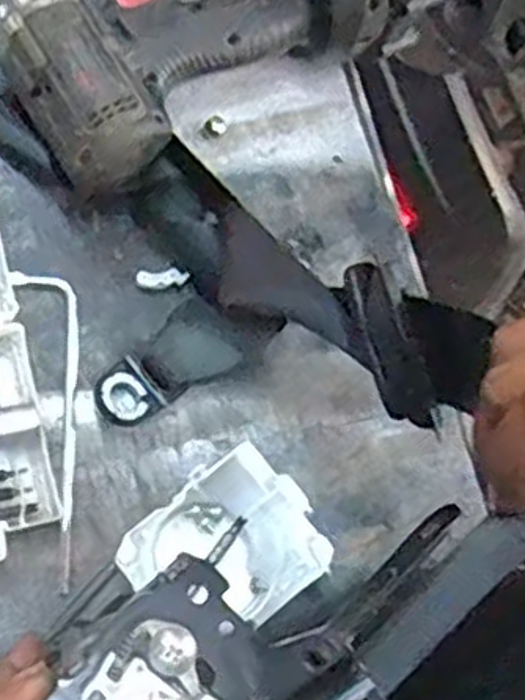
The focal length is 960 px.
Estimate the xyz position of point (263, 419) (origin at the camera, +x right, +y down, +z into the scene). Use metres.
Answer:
(-0.001, 0.040, 0.544)

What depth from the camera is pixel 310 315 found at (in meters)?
0.462

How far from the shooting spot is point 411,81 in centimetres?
107.5

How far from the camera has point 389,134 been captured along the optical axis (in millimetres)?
1137

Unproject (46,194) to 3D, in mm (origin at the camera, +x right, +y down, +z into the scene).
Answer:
(-125, -89, 545)

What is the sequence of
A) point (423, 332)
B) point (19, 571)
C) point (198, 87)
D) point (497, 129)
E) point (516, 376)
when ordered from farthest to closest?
point (497, 129) > point (198, 87) > point (19, 571) > point (423, 332) > point (516, 376)

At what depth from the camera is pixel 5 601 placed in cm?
48.1

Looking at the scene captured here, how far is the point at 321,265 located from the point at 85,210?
14.0 cm

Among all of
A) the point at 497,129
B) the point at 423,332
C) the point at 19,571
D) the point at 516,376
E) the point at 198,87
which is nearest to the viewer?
the point at 516,376

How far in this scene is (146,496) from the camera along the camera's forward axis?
0.516 metres

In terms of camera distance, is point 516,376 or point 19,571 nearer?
point 516,376

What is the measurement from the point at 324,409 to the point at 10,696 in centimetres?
33.0

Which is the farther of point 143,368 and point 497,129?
point 497,129

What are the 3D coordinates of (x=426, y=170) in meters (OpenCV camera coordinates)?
(0.181, -0.200, 1.139)

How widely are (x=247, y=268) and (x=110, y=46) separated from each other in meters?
0.143

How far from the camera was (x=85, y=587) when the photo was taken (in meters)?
0.494

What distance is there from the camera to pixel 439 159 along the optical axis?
1.120m

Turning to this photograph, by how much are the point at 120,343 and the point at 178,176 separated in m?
0.100

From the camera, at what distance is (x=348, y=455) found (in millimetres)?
551

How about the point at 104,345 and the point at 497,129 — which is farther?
the point at 497,129

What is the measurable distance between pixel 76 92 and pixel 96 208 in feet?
0.251

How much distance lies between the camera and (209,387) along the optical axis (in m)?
0.540

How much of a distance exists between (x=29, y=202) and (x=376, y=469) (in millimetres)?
250
